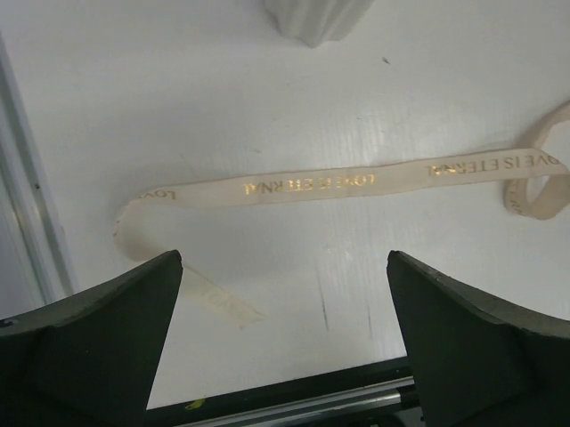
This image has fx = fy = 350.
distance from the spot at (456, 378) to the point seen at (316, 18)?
About 8.6 inches.

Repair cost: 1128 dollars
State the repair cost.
1128 dollars

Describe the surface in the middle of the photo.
It is a plain, smooth white surface with a few faint marks on it.

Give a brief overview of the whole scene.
A long, pale ribbon with shiny gold lettering lies across a white surface, with a curl at one end and a bend at the other. Part of a pale, ridged object shows at the top edge, and two dark gripper fingers reach in from the lower corners. Metallic-looking rails or edges run along the left side and the bottom.

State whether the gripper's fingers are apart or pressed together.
The gripper's fingers are apart, with a wide gap between them.

